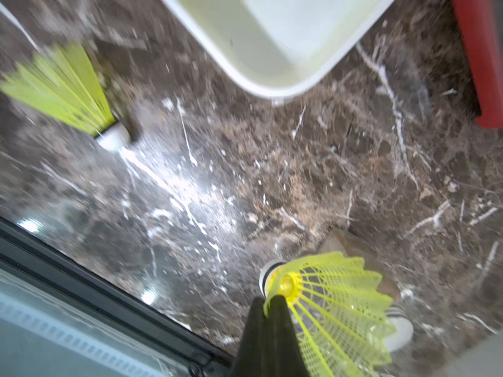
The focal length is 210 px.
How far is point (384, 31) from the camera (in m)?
0.205
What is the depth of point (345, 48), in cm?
14.8
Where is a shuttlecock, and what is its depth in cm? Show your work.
Position in the image: (54, 83)
Edges: (59, 120), (90, 63)
Apparent span = √((90 - 59)² + (120 - 63)²) = 65 px
Actual span ≈ 5.2 cm
Distance = focal length · actual span / apparent span = 210 · 5.2 / 65 = 16.8 cm
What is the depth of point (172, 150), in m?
0.226
